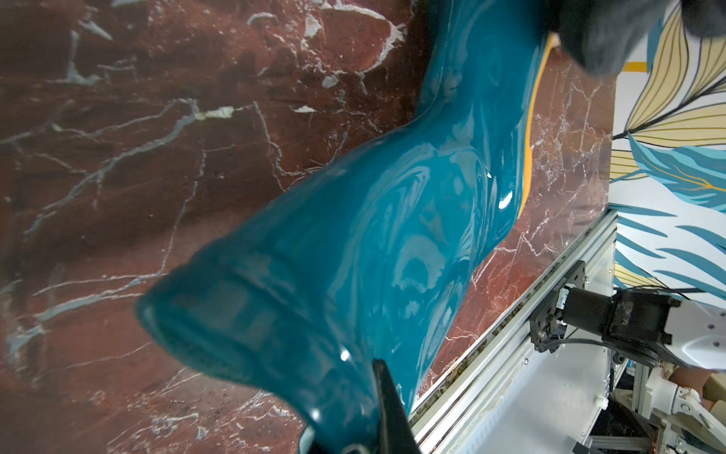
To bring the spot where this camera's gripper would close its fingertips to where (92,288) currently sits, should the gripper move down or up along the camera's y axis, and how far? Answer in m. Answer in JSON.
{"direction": "up", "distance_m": 0.021}

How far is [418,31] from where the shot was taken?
0.21m

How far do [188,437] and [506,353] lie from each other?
404mm

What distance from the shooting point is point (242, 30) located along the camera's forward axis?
147 mm

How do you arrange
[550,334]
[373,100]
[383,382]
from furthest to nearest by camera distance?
[550,334]
[373,100]
[383,382]

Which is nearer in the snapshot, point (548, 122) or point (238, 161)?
point (238, 161)

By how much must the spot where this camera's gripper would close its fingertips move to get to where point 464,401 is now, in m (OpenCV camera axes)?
(0.137, 0.168, 0.241)

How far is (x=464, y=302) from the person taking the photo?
307mm

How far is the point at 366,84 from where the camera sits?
7.66 inches

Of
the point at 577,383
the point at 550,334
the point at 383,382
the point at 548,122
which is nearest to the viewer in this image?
the point at 383,382

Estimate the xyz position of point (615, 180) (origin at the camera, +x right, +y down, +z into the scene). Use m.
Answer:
(0.587, -0.098, 0.585)

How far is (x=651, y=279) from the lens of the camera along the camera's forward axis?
0.60 m

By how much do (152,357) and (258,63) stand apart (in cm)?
17.2

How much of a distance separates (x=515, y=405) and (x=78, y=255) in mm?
557

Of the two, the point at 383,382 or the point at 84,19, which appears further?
the point at 84,19

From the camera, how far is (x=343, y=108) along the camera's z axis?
0.19 meters

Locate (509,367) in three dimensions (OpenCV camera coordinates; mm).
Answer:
(226, 202, 389)

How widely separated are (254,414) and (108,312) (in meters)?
0.11

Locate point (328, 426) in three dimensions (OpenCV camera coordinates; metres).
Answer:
(-0.008, 0.048, 0.064)

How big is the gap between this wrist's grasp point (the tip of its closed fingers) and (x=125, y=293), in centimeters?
13.2

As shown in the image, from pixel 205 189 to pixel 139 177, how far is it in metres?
0.03

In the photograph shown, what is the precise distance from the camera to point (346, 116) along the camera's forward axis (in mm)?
190

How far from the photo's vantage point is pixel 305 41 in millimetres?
166

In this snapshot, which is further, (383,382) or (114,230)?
(114,230)

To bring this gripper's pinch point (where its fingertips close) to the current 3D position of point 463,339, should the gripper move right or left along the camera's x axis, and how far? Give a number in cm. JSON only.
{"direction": "right", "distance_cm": 12.6}

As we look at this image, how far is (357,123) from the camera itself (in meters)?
0.20

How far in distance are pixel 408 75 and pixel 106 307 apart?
0.815 feet
